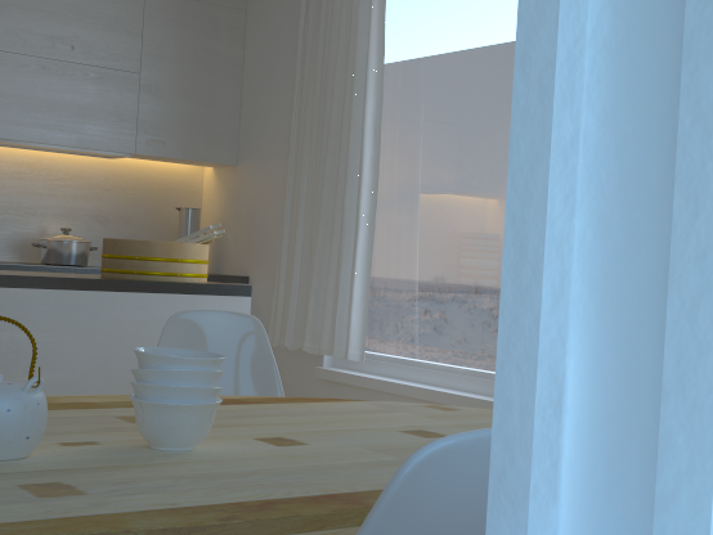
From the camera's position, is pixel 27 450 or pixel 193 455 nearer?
pixel 27 450

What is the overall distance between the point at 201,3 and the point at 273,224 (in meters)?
1.26

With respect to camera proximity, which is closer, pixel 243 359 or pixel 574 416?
pixel 574 416

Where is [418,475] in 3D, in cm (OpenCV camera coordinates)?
(6, 19, 102)

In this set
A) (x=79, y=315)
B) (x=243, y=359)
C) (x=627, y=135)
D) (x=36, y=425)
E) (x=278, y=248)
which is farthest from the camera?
(x=278, y=248)

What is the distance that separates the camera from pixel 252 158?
615 cm

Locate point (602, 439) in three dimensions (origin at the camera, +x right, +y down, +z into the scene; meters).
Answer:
(0.05, 0.03, 0.21)

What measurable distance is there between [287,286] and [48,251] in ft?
4.12

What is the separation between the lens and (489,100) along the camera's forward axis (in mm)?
4753

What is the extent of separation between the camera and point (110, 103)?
230 inches

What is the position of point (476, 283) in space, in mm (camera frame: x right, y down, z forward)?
(506, 68, 4762)

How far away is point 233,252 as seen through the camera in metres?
6.27

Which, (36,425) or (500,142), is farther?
(500,142)

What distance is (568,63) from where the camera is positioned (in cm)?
21

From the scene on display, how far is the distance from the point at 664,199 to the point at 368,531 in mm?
858

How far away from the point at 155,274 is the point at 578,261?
12.5 feet

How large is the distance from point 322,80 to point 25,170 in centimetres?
169

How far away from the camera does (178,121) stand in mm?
6070

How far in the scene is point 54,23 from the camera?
5.67 m

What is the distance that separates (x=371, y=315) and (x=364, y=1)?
4.78ft

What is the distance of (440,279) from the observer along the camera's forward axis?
16.3ft

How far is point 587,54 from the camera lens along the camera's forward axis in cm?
22

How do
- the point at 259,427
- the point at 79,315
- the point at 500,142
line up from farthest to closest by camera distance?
the point at 500,142, the point at 79,315, the point at 259,427
